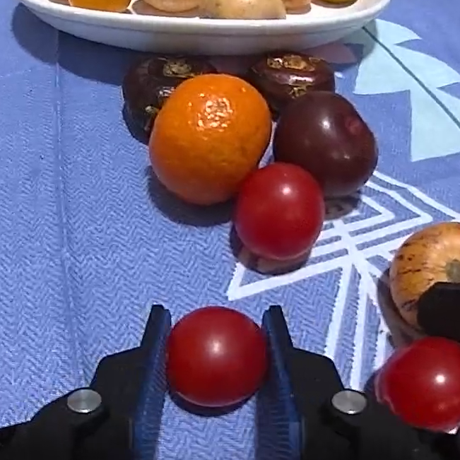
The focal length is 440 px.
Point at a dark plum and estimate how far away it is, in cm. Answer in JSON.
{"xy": [326, 144], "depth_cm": 14.1}
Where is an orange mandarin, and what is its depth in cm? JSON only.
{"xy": [209, 138], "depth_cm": 13.3}
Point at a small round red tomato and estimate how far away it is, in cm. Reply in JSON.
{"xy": [216, 357], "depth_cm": 10.4}
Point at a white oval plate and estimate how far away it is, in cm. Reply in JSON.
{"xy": [370, 10], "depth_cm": 20.4}
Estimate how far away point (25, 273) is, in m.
0.14
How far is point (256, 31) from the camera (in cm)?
17.9
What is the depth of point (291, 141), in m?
0.15
